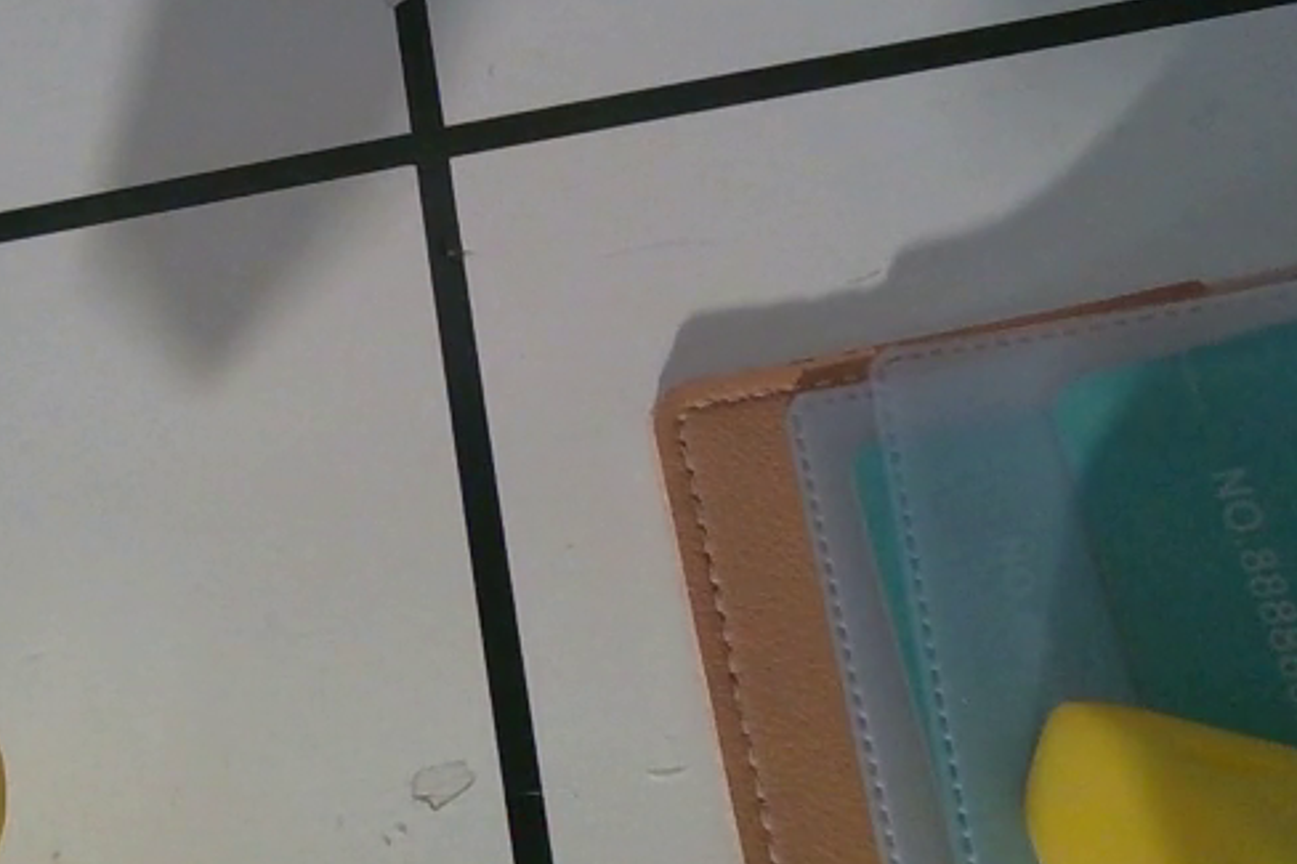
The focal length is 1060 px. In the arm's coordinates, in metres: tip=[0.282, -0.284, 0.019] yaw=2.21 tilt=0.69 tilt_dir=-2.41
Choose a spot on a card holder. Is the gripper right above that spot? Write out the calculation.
Card holder: at (740, 607)
Going straight down, the gripper lands at: (525, 736)
Offset right in the picture: about 0.022 m
Offset up in the picture: about 0.014 m
Picture right, in the arm's axes = (cos(yaw), sin(yaw)) = (cos(2.21), sin(2.21)) = (-0.597, 0.803)
Picture up, in the arm's axes = (-sin(yaw), cos(yaw)) = (-0.803, -0.597)
Move = offset right * picture right + offset up * picture up = 0.022 * (-0.597, 0.803) + 0.014 * (-0.803, -0.597) = (-0.024, 0.009) m
Target = tip + move = (0.282, -0.284) + (-0.024, 0.009) = (0.258, -0.275) m
Length of the move = sqrt((-0.024)^2 + 0.009^2) = 0.026 m
Lined up (within 0.02 m)? 0.026 >= 0.02, so no
